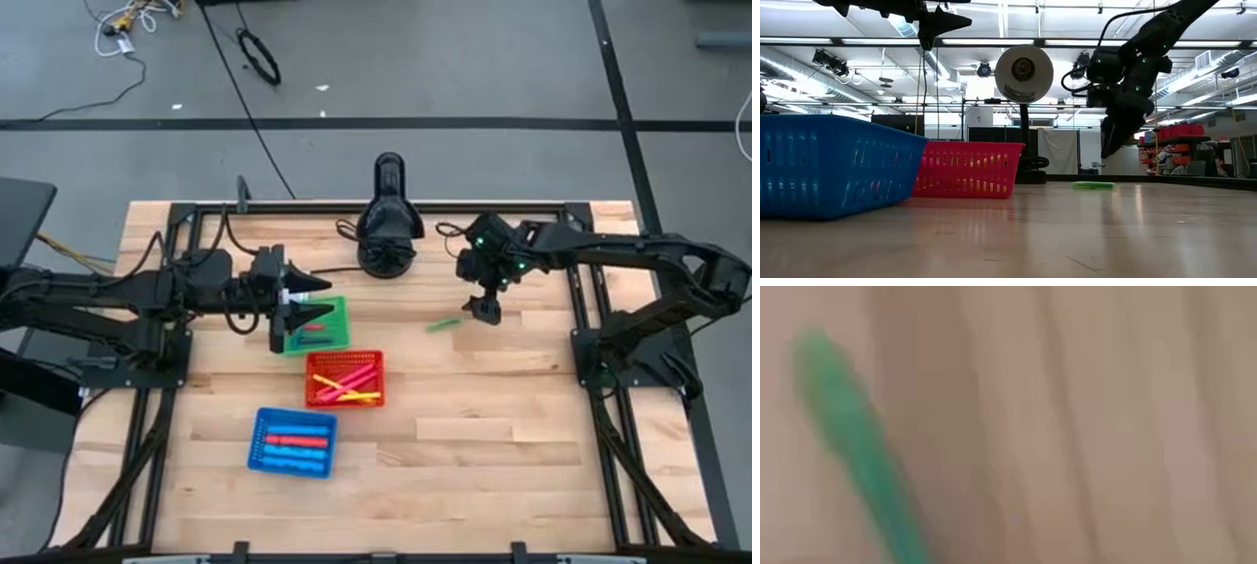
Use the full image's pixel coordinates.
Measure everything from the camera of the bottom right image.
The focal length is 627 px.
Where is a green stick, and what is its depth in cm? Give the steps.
Pixel: (871, 482)
Edge pixels: (855, 489), (899, 466)
Apparent size = √((899 − 855)² + (489 − 466)²) = 50 px
True size ≈ 1.4 cm
Distance from the camera = focal length × true size ÷ apparent size = 627 × 1.4 ÷ 50 = 17.6 cm
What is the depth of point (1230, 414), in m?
0.171
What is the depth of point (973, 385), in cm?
17.6
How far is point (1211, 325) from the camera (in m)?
0.173
